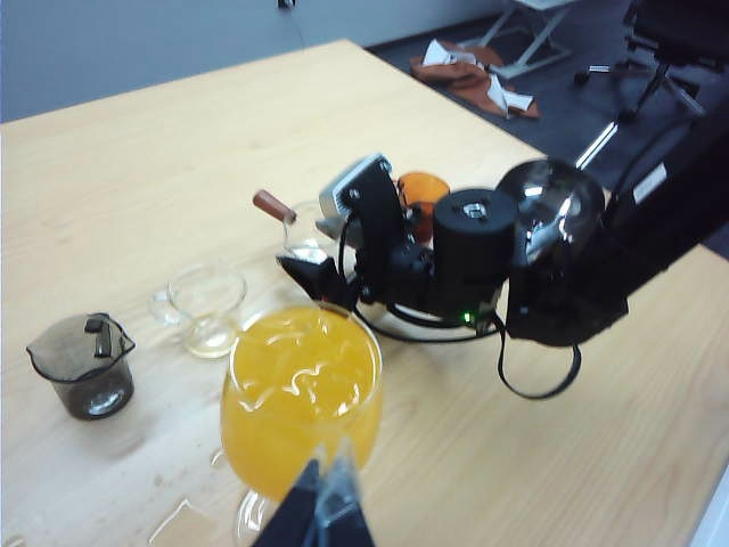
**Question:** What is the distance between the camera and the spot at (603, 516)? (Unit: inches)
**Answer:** About 15.7in.

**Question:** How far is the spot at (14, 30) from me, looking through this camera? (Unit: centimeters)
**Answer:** I'd estimate 154.6cm.

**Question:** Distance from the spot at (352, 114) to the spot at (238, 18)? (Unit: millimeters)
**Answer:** About 1623mm apart.

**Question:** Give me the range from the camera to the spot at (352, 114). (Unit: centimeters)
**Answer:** Looks like 77.1cm.

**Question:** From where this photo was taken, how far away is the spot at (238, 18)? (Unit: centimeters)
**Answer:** Close to 209.1cm.

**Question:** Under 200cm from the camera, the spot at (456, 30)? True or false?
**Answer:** false

